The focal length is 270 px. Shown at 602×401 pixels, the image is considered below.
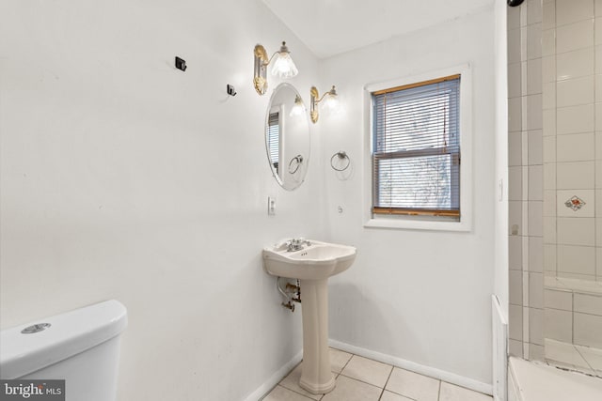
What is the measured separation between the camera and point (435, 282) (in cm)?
188

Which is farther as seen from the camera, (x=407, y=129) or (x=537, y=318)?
(x=407, y=129)

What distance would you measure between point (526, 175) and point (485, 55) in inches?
38.8

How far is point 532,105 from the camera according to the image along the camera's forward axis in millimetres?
1195

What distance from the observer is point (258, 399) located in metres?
1.62

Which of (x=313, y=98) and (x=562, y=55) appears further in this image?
(x=313, y=98)

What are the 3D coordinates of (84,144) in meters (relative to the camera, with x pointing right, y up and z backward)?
(-0.72, 0.19, -0.90)

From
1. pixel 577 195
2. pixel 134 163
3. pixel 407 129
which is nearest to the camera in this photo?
pixel 134 163

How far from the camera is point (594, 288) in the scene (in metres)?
1.29

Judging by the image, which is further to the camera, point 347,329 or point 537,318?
point 347,329

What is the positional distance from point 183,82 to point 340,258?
4.07ft

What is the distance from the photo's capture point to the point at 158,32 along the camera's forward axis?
1.12 m

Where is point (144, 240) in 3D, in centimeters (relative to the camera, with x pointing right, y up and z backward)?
(-62, -16, -107)

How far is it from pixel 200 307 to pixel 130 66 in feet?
3.50

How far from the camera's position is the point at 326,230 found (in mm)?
2309

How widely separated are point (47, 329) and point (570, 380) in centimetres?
183

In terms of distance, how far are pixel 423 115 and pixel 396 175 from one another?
47 centimetres

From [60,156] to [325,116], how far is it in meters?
1.83

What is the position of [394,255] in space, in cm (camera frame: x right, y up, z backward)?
(70, -41, -201)

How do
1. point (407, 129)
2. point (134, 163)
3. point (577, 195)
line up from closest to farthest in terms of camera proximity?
1. point (134, 163)
2. point (577, 195)
3. point (407, 129)

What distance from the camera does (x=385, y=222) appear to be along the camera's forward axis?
206cm

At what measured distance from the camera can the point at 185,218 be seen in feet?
4.04

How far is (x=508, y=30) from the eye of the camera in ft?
4.08
